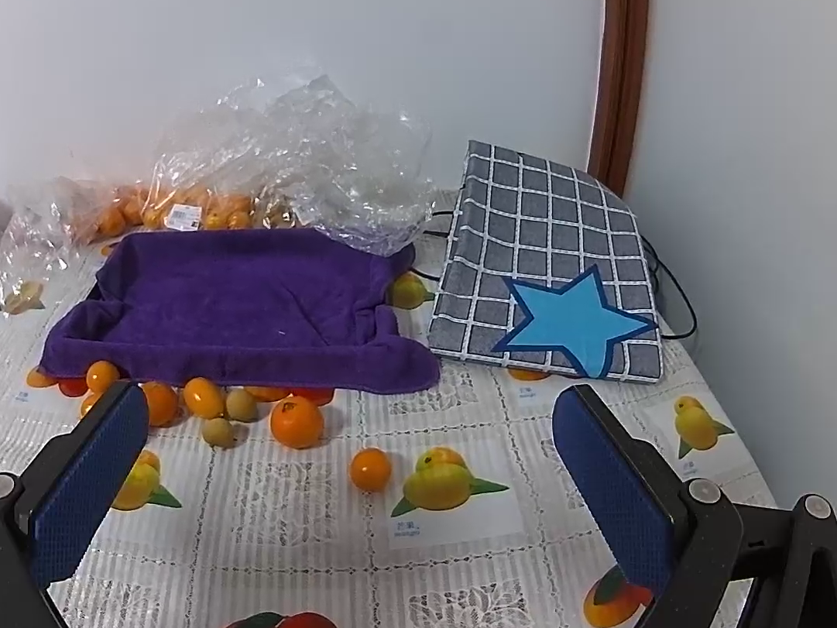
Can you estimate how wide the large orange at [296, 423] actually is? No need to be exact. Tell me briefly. 4cm or so.
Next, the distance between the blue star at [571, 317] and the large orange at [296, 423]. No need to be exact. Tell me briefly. Roughly 29cm in a straight line.
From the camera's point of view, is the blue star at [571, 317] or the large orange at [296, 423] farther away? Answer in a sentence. I think the blue star.
